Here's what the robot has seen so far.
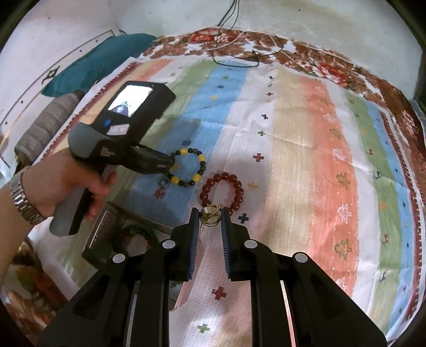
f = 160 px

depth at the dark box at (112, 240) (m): 0.204
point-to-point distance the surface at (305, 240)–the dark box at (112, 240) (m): 0.295
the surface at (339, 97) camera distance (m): 0.401
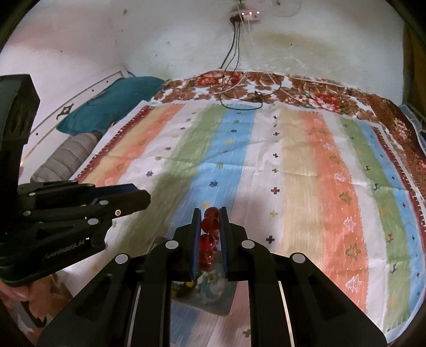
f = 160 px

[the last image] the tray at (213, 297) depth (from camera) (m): 0.211
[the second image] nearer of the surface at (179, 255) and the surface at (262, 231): surface at (179, 255)
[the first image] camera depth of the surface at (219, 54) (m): 0.576
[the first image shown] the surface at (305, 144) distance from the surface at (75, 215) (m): 0.400
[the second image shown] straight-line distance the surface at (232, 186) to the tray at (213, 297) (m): 0.238
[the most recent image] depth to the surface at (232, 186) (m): 0.372
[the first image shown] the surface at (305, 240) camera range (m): 0.207
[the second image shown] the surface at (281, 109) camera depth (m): 0.598
